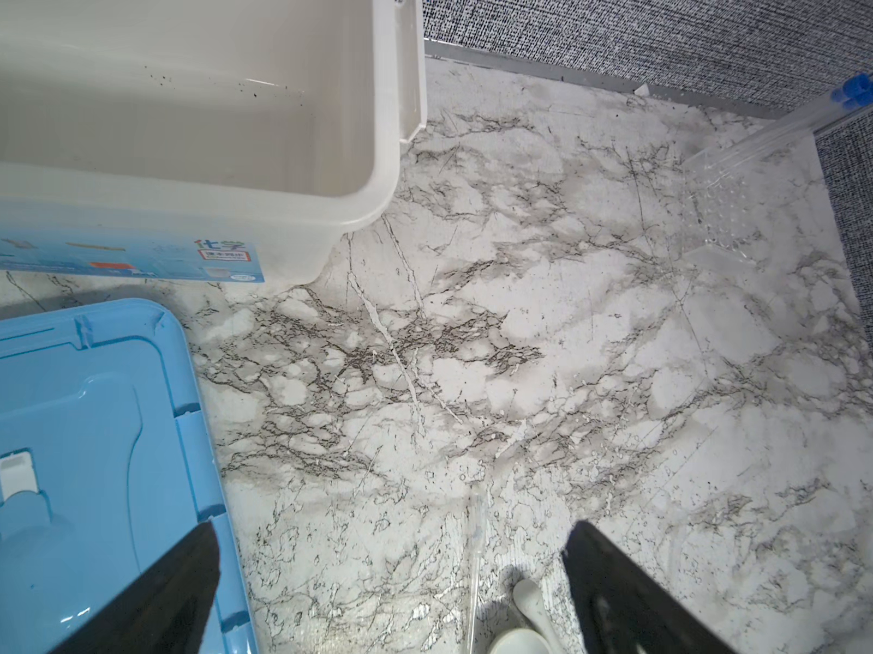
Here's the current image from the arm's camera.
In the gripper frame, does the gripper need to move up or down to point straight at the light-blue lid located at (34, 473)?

down

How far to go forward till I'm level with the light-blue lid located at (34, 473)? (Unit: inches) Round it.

5 inches

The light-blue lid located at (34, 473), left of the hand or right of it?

left

